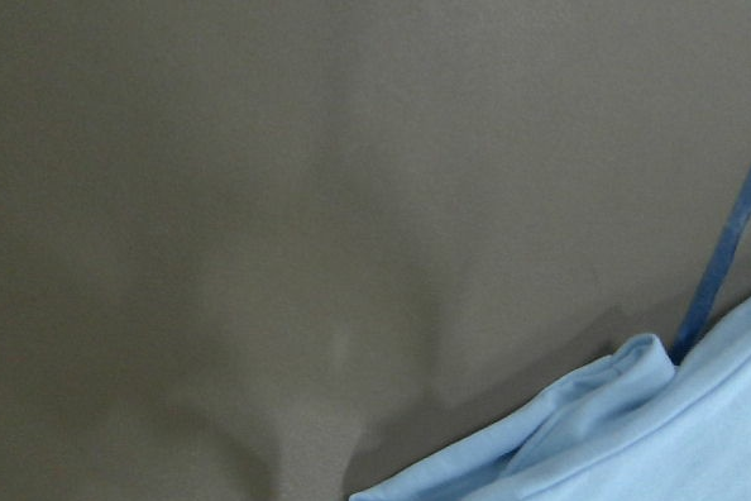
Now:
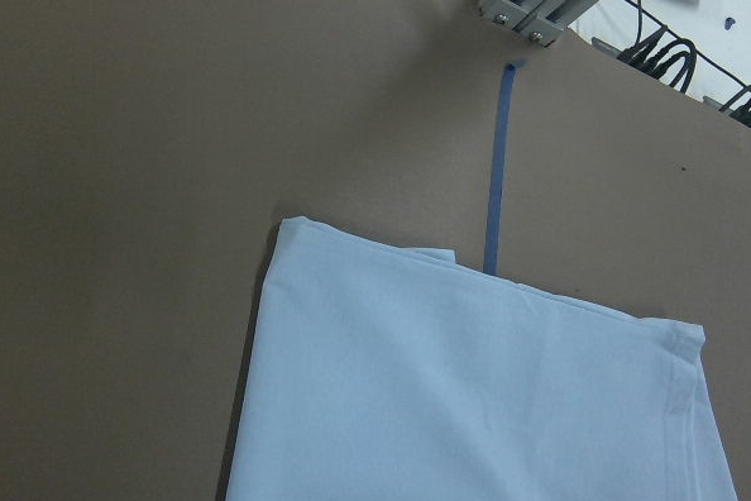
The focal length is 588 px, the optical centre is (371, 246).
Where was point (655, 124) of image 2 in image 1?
out of view
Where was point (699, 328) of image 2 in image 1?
out of view
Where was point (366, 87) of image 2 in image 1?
out of view
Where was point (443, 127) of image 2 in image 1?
out of view
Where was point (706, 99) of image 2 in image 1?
out of view
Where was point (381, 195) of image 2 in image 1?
out of view
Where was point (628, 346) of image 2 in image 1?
out of view
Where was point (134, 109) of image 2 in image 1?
out of view
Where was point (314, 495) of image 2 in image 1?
out of view
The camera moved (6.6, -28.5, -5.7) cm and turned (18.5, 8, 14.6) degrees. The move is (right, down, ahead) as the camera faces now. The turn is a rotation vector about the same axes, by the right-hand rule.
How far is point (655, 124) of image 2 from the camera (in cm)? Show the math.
Same point in image 1: out of view, so can't triangulate
Depth by eye: about 49.4 cm
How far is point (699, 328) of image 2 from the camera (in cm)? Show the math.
Same point in image 1: out of view, so can't triangulate
Depth by eye: about 45.0 cm
